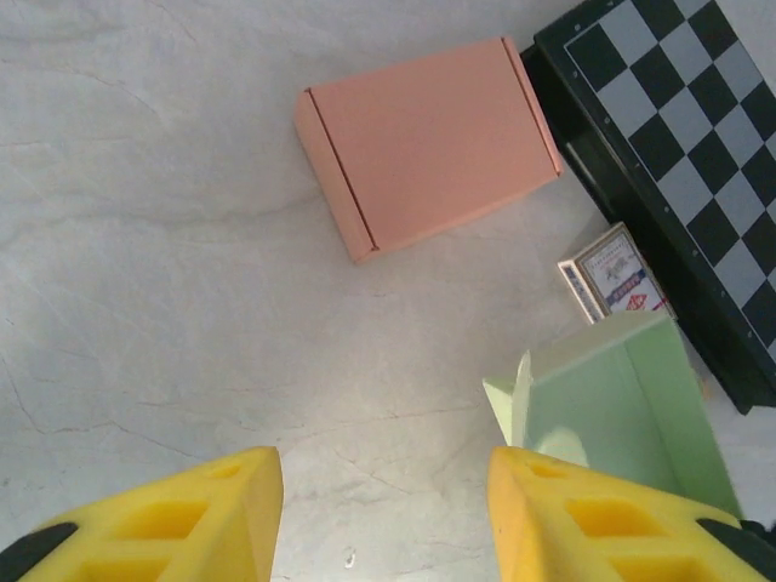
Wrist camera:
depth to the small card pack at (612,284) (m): 0.353
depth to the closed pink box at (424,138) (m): 0.292
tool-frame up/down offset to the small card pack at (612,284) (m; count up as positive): -0.077
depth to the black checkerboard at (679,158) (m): 0.356
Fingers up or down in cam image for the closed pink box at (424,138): up
